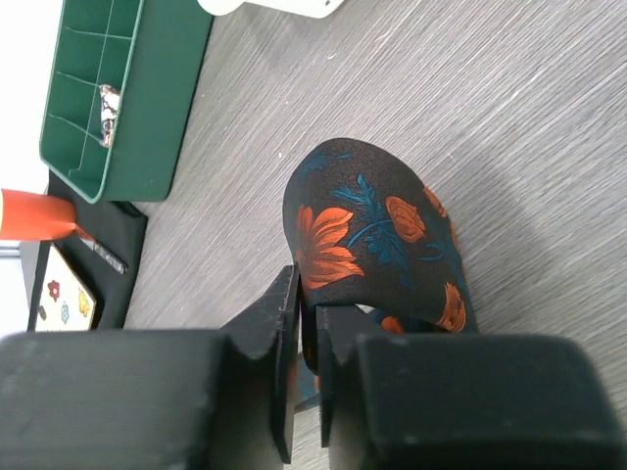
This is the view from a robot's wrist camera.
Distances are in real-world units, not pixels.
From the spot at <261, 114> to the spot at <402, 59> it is 14.9 cm.
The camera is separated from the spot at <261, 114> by 37.2 cm.
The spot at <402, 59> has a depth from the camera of 28.1 cm.
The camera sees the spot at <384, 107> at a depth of 28.8 cm.
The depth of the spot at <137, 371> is 3.3 cm.
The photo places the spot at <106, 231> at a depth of 55.5 cm.
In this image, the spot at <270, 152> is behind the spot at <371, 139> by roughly 6.8 cm.
